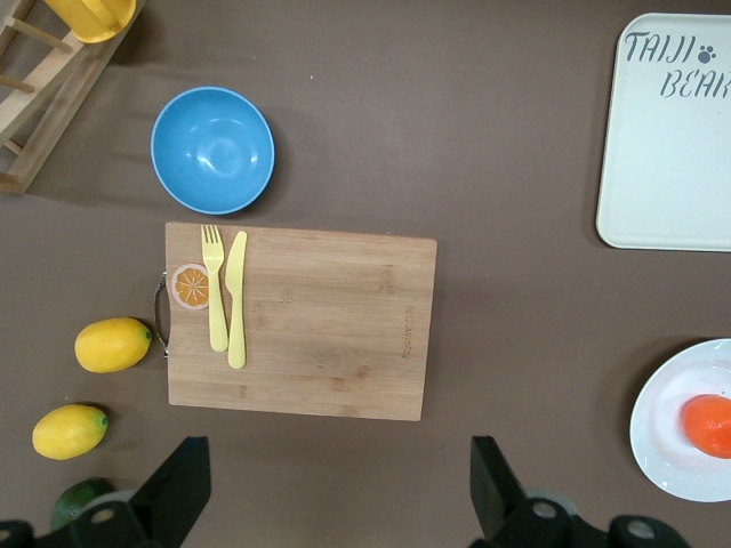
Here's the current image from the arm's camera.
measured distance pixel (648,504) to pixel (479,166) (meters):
0.523
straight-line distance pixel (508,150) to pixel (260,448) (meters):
0.498
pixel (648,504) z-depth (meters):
0.611
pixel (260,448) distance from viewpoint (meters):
0.593
